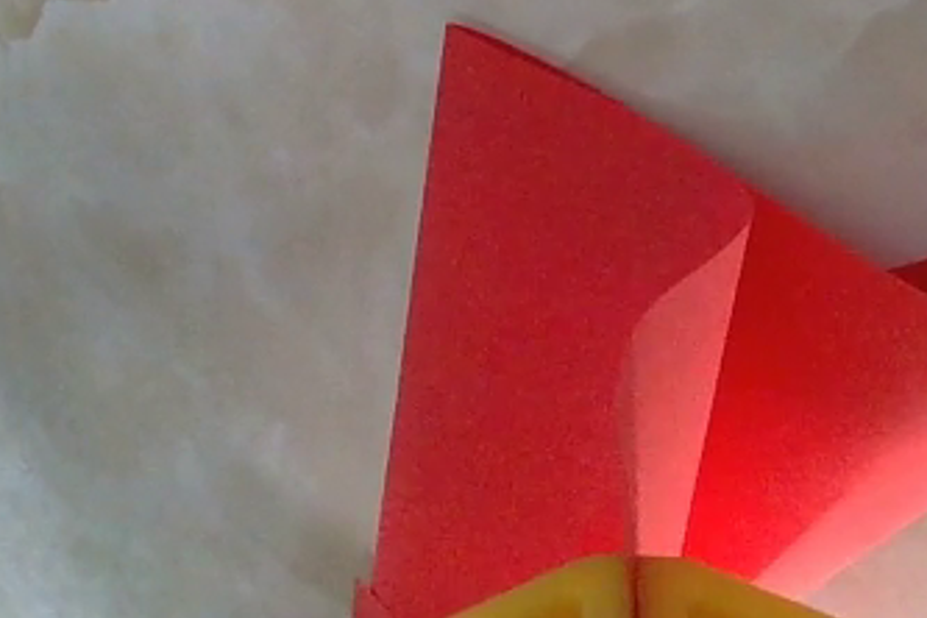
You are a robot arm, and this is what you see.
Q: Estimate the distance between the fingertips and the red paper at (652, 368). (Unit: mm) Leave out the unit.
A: 37
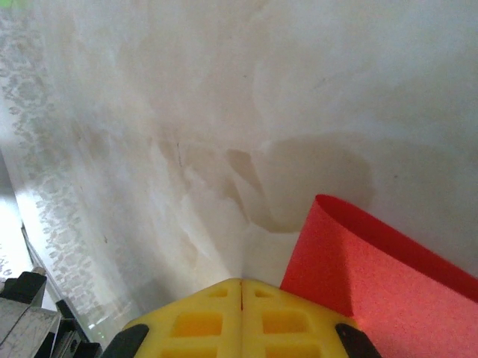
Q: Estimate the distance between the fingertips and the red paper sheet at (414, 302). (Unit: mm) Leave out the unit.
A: 52
